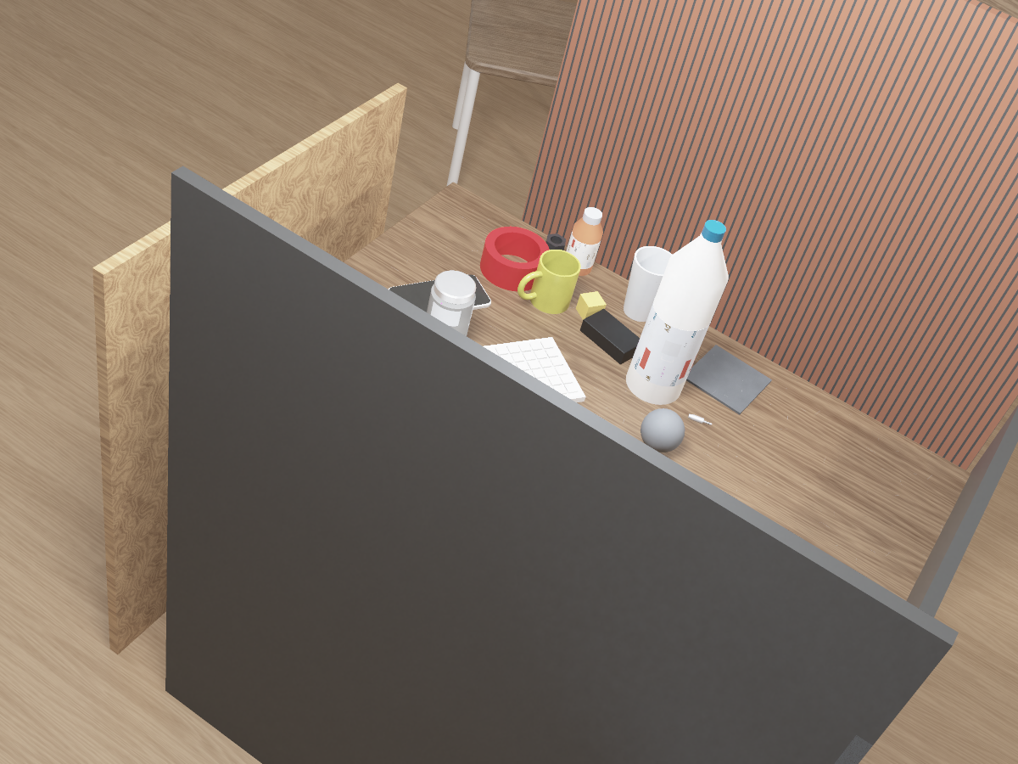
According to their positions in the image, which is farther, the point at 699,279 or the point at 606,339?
the point at 606,339

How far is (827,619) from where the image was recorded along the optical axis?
1.303m

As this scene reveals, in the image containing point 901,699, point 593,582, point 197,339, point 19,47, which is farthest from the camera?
point 19,47

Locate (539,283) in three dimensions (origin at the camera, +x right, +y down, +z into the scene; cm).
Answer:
(4.9, -15.5, 198.5)

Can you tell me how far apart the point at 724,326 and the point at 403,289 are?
802 mm

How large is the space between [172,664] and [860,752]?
131.1 centimetres

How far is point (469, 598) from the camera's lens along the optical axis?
1633 mm

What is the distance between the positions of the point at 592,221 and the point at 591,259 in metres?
0.076

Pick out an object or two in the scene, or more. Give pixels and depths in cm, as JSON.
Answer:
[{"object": "nut", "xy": [556, 242], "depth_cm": 213.8}, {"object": "bottle", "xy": [586, 238], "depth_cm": 203.9}]

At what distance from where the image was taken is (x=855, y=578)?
126.6 cm

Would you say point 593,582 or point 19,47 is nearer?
point 593,582

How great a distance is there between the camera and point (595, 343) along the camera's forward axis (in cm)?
198.0

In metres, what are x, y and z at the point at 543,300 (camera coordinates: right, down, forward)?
(0.055, -0.130, 1.996)

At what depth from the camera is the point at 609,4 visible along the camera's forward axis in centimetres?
226.5

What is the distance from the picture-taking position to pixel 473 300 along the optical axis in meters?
1.847

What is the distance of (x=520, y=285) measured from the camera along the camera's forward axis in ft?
6.452

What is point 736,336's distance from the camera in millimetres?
2503

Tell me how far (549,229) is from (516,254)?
54.3 cm
